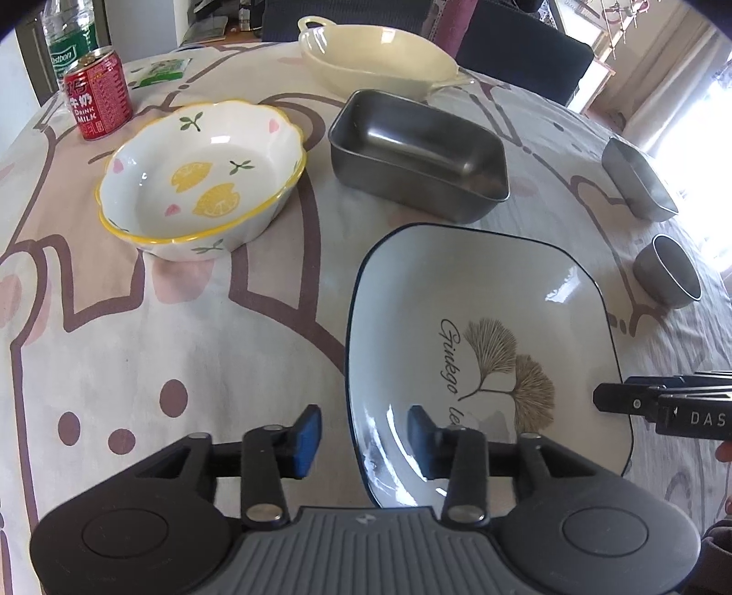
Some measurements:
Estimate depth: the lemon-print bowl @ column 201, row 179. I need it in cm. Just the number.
22.2
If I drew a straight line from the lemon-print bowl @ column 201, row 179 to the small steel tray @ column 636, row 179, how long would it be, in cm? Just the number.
51.5
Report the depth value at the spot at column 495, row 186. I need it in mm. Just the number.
241
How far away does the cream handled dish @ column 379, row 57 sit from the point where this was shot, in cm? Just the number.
32.6
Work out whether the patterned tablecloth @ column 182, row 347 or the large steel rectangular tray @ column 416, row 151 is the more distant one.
large steel rectangular tray
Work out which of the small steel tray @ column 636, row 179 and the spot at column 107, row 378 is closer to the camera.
spot at column 107, row 378
